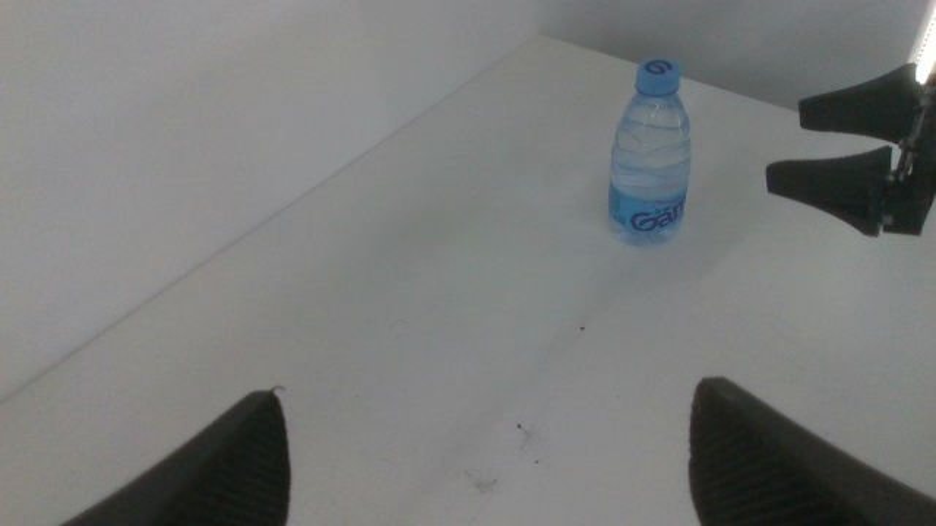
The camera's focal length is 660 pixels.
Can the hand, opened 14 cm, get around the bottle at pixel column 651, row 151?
yes
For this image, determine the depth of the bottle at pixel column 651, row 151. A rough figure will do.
51 cm
